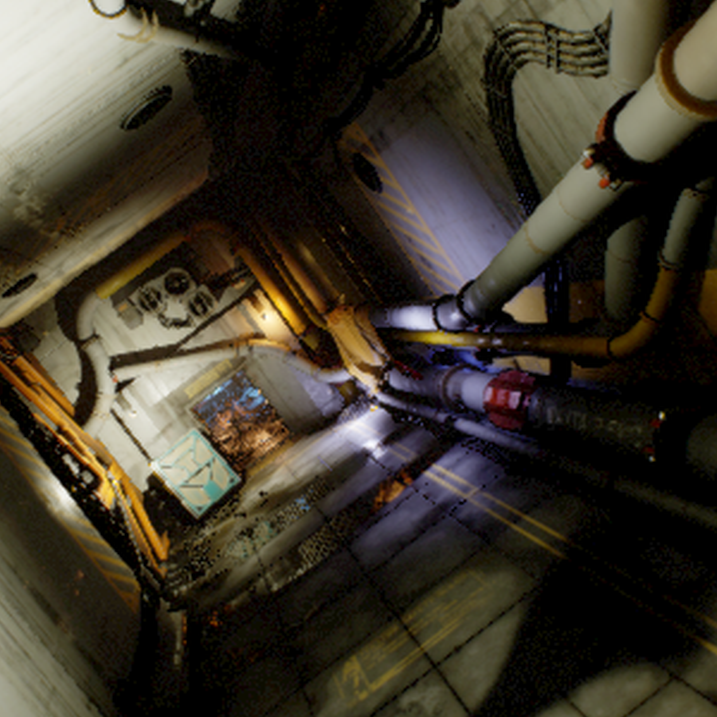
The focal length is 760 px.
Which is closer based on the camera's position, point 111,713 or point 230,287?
point 111,713

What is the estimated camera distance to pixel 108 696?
31.3ft

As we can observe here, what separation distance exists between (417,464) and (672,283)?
745 centimetres

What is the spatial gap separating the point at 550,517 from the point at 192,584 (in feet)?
28.2

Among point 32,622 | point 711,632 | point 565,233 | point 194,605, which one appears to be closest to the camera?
point 711,632

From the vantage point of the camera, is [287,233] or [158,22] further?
[287,233]

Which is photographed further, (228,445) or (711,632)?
(228,445)

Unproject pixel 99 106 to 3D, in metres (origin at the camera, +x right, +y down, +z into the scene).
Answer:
(-3.05, -2.92, 8.66)

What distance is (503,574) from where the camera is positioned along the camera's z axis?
9204 mm

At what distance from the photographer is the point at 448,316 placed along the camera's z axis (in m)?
11.7

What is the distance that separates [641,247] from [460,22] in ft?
11.0

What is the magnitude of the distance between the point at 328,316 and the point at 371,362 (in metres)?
2.70

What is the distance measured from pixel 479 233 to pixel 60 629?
8297 mm

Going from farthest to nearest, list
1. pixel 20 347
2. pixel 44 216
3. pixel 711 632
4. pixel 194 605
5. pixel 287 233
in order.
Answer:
1. pixel 287 233
2. pixel 20 347
3. pixel 194 605
4. pixel 44 216
5. pixel 711 632

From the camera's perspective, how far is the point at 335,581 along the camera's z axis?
38.4 feet

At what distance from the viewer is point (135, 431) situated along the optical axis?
2007 centimetres

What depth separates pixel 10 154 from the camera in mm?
8000

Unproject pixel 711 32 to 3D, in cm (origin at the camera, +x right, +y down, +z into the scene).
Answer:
(189, -178, 453)

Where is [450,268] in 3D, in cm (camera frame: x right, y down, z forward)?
(156, -160, 1416)

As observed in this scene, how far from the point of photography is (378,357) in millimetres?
18107

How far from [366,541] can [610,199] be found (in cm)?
753

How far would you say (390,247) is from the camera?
1633 cm

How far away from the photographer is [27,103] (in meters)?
7.12
